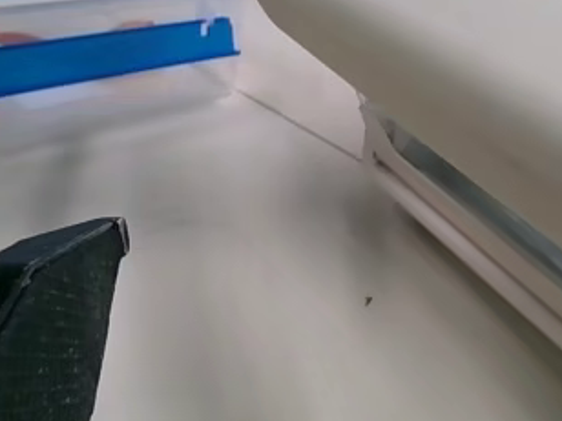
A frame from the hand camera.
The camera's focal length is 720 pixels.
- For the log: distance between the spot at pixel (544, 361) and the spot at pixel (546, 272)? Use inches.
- Taking depth into account, the spot at pixel (544, 361) and the spot at pixel (546, 272) are 1.3 in apart.
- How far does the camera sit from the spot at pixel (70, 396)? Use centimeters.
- The estimated depth of the spot at pixel (70, 396) from the camera is 8.2 cm.
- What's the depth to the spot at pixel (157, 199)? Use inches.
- Measured from the camera, the spot at pixel (157, 199) is 12.3 in away.
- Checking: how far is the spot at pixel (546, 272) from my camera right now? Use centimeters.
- The spot at pixel (546, 272) lies at roughly 21.9 cm from the camera.
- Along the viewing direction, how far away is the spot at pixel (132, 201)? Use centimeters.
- The camera sees the spot at pixel (132, 201) at a depth of 31.0 cm.
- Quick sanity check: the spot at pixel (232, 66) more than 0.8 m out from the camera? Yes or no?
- No
